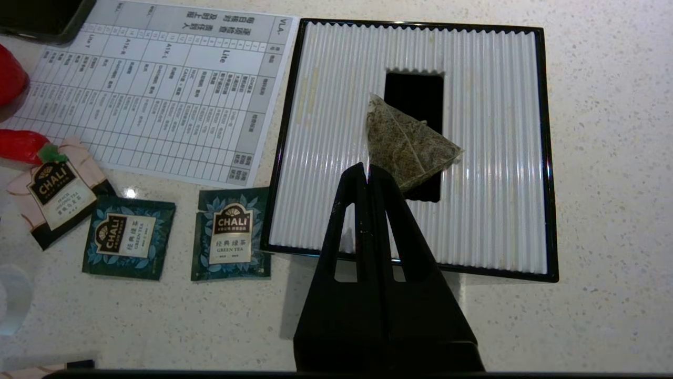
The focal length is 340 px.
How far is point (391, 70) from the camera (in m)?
0.189
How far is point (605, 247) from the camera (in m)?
0.289
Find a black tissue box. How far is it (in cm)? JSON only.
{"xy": [488, 157], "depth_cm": 16.9}
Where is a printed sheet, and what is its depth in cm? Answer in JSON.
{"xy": [153, 90], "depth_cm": 37.9}
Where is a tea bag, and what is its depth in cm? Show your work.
Location: (407, 143)
Opposite edges: (366, 120), (435, 174)
Size in the image = √((435 − 366)² + (174 − 120)²) = 88 px
Physical size ≈ 4.5 cm
Depth = focal length × physical size / size in the image = 340 × 4.5 / 88 = 17.4 cm
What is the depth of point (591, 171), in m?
0.305
